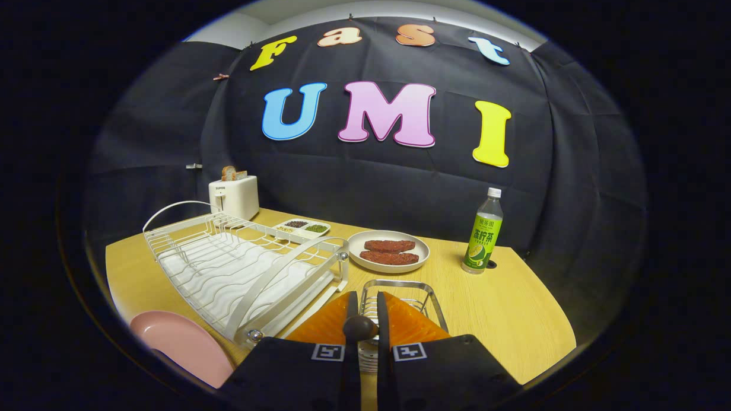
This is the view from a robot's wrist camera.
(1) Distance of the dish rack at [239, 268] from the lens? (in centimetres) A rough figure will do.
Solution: 30
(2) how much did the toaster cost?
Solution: i can't tell the toaster's price from the photo.
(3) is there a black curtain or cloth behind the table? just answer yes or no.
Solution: yes
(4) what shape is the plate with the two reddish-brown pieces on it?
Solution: that plate is round.
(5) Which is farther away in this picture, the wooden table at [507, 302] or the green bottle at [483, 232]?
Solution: green bottle
